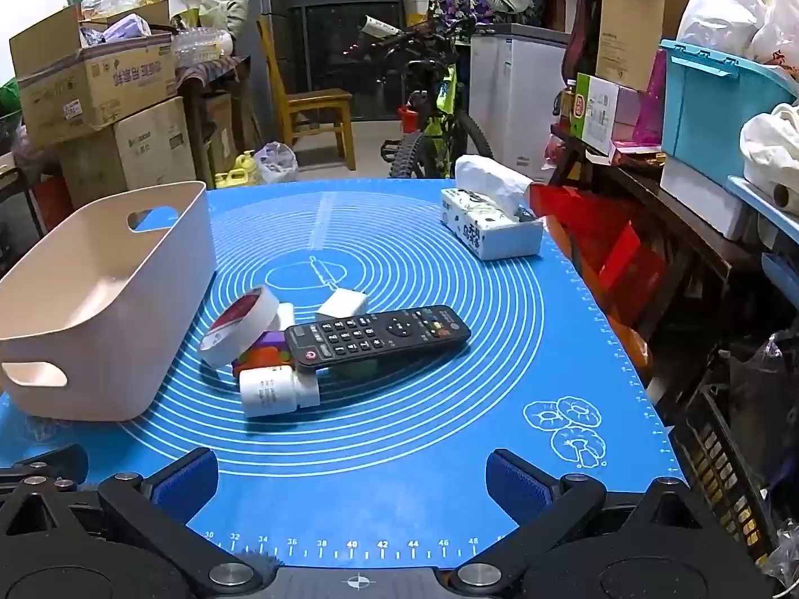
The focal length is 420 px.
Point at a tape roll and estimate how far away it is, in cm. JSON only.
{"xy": [249, 317], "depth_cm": 33.5}
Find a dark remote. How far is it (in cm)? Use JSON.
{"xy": [333, 342], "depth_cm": 32.7}
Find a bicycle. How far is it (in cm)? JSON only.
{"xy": [427, 72], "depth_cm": 90.6}
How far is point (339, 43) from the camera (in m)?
2.528
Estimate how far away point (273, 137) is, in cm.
217.2
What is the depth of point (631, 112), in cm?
77.2
